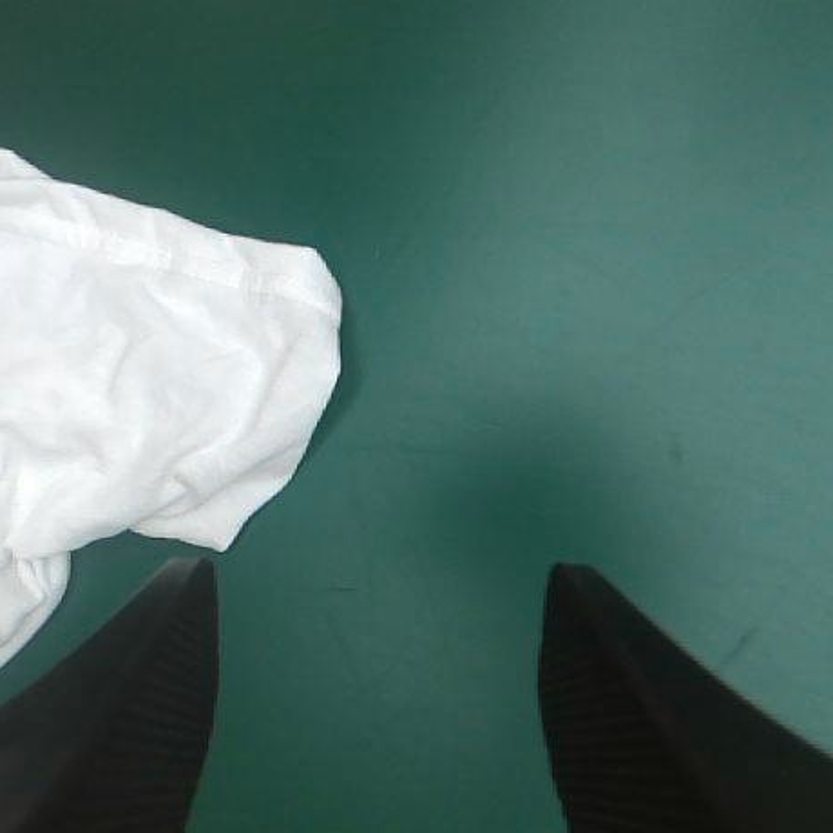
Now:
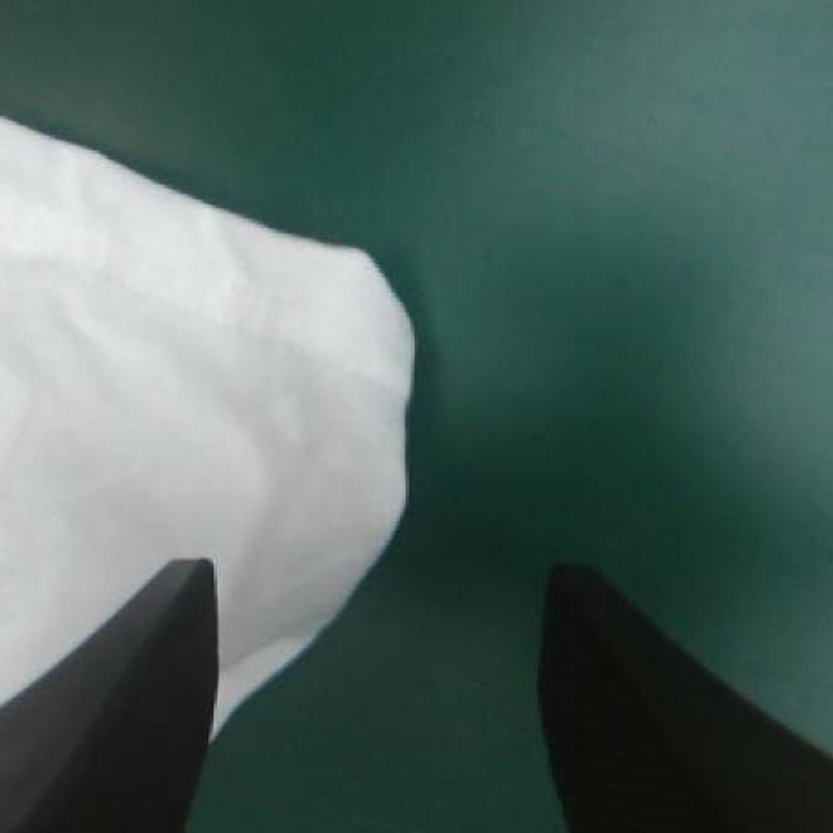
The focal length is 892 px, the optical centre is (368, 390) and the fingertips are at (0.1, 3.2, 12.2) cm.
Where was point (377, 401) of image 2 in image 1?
[323, 319]
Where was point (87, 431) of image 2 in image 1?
[162, 350]
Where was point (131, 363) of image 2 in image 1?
[186, 313]
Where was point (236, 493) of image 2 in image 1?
[247, 374]
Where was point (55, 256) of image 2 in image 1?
[140, 264]
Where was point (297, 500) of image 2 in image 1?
[281, 375]
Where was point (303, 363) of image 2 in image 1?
[283, 304]
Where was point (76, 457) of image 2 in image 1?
[157, 364]
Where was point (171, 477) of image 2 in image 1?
[210, 369]
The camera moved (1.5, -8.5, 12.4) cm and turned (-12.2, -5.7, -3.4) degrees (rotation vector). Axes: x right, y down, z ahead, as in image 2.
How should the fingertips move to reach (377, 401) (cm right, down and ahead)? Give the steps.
Match in image 1: (323, 319)
Lens distortion: small
Without the rotation = (323, 319) rotated by (12.2, 5.7, 3.4) degrees = (422, 121)
Parallax in y = 121 − 401 = -280 px
Pixels from centre = 121 − 390 = -269 px
Depth = (focal length × move down − pixels from centre × move ahead) ÷ parallax = (892 × (-8.5) − (-269) × 12.4) ÷ (-280) = (-7582 − (-3335.6)) ÷ (-280) = -4246.4 ÷ (-280) = 15.2 cm
Right of the camera = (x − centre x) × depth ÷ focal length = (377 − 368) × 15.2 ÷ 892 = 0.2 cm
Down from the camera = (y − centre y) × depth ÷ focal length = (401 − 390) × 15.2 ÷ 892 = 0.2 cm
From the fingertips = (right, down, depth) − fingertips = (0.2, 0.2, 15.2) − (0.1, 3.2, 12.2) = (0.1, -3.0, 3.0) cm
Would the fingertips close on that exact spot? no
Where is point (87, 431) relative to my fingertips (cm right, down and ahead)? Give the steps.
Match in image 1: (162, 350)
Lens distortion: small
Without the rotation = (162, 350) rotated by (12.2, 5.7, 3.4) degrees = (257, 147)
Parallax in y = 147 − 431 = -284 px
Pixels from centre = 147 − 390 = -243 px
Depth = (focal length × move down − pixels from centre × move ahead) ÷ parallax = (892 × (-8.5) − (-243) × 12.4) ÷ (-284) = (-7582 − (-3013.2)) ÷ (-284) = -4568.8 ÷ (-284) = 16.1 cm
Right of the camera = (x − centre x) × depth ÷ focal length = (87 − 368) × 16.1 ÷ 892 = -5.1 cm
Down from the camera = (y − centre y) × depth ÷ focal length = (431 − 390) × 16.1 ÷ 892 = 0.7 cm
From the fingertips = (right, down, depth) − fingertips = (-5.1, 0.7, 16.1) − (0.1, 3.2, 12.2) = (-5.2, -2.5, 3.9) cm
Would the fingertips close on that exact spot? no
